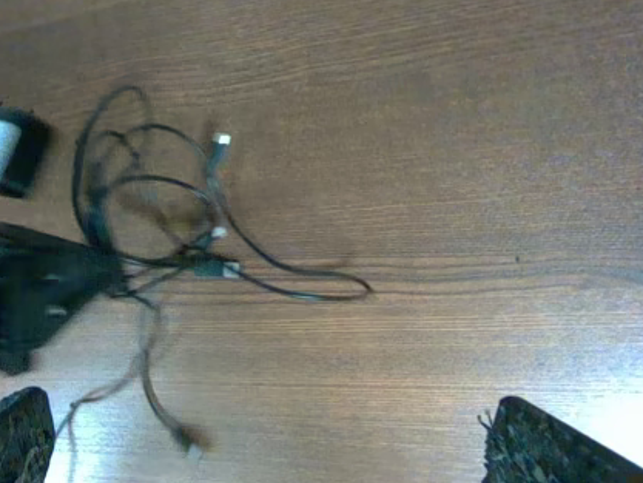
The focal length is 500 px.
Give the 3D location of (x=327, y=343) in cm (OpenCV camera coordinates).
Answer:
(0.4, 8.1, 40.4)

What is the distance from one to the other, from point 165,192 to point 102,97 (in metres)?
0.107

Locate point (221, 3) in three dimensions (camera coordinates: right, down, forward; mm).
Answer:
(-84, -198, 408)

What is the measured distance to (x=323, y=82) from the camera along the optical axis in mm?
395

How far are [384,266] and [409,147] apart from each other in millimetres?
92

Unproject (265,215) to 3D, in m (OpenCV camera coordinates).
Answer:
(-0.046, -0.022, 0.409)

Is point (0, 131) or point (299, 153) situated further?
point (299, 153)

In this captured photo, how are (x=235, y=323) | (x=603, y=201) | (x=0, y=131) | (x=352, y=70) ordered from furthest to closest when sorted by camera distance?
1. (x=235, y=323)
2. (x=352, y=70)
3. (x=603, y=201)
4. (x=0, y=131)

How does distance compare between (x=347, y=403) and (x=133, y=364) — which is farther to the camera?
(x=133, y=364)

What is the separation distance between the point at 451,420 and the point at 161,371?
0.803ft

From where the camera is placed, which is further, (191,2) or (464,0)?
(191,2)

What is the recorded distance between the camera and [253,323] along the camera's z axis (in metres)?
0.416

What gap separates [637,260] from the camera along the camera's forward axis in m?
0.359

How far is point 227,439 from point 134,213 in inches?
8.36

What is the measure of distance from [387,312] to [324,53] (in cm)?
20.8

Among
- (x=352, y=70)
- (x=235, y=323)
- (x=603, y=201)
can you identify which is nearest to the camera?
(x=603, y=201)

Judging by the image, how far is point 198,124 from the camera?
417 millimetres

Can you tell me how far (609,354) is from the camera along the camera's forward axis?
365mm

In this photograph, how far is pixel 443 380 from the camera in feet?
1.273

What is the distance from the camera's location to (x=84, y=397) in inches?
17.82

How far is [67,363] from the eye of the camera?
0.455m

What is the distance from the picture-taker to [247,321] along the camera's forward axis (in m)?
0.417
